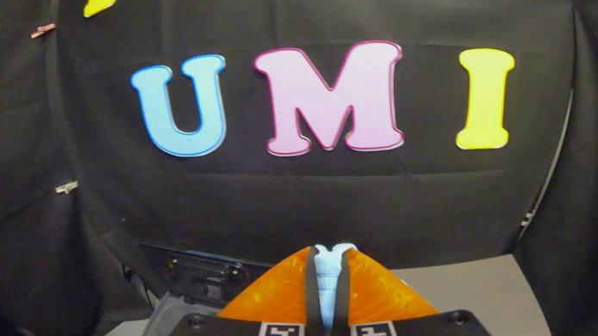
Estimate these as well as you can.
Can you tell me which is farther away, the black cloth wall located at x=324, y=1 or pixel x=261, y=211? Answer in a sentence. In terms of distance to the camera, between the black cloth wall located at x=324, y=1 and pixel x=261, y=211 the larger belongs to pixel x=261, y=211.
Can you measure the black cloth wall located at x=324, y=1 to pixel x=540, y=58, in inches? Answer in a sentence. The segment joining the black cloth wall located at x=324, y=1 and pixel x=540, y=58 has a length of 23.5 inches.
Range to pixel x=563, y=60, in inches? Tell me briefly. The distance from the camera to pixel x=563, y=60 is 18.0 inches.
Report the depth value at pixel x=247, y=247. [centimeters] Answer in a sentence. Seen from the camera, pixel x=247, y=247 lies at a depth of 92.1 centimeters.
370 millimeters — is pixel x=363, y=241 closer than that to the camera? nope
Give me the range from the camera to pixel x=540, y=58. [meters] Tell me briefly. The z-distance from the camera to pixel x=540, y=58 is 0.479 meters.
